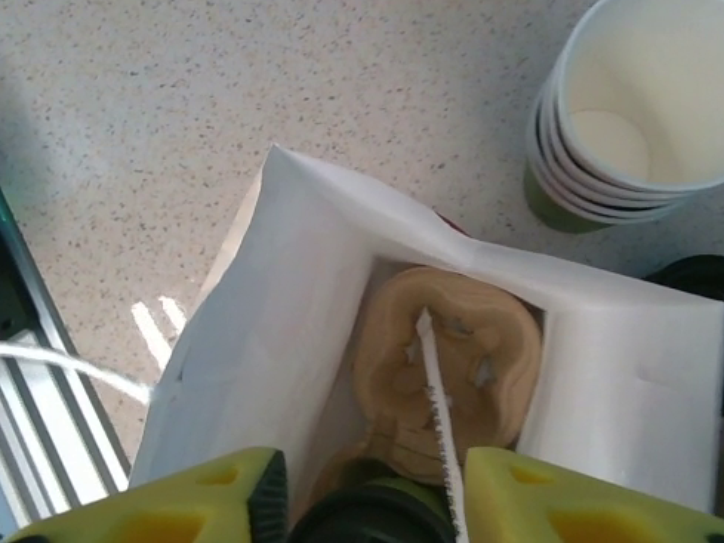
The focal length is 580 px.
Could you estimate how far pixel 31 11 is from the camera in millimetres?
460

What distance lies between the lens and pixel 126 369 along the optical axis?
0.418 m

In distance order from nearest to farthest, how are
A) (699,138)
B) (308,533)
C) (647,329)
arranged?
(647,329)
(699,138)
(308,533)

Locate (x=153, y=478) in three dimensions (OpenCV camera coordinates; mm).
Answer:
(-54, 53, 150)

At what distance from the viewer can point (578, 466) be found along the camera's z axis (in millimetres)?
191

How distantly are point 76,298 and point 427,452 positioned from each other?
0.278 meters

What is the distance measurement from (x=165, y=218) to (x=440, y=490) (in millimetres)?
268

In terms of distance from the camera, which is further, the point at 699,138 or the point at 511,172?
the point at 511,172

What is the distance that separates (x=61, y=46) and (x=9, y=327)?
223 mm

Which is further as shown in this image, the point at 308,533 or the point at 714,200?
the point at 714,200

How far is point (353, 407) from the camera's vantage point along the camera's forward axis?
1.247ft

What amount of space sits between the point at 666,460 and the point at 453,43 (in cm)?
34.7

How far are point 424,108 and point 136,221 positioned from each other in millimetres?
226

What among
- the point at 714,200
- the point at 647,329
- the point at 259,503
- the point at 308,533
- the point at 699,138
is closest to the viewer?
the point at 259,503

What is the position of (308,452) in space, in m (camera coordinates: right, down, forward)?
(-0.033, 0.112, 0.363)

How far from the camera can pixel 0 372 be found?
0.431m

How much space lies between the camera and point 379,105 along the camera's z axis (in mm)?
415

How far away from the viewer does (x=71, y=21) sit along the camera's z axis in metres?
0.454

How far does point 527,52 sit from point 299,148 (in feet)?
0.577

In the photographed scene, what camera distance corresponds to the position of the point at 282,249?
0.177 meters

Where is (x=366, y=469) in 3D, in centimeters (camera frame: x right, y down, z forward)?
(0.3, 12.0, 35.3)

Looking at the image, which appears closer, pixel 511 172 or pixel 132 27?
pixel 511 172

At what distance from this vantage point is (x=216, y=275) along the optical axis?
145 millimetres
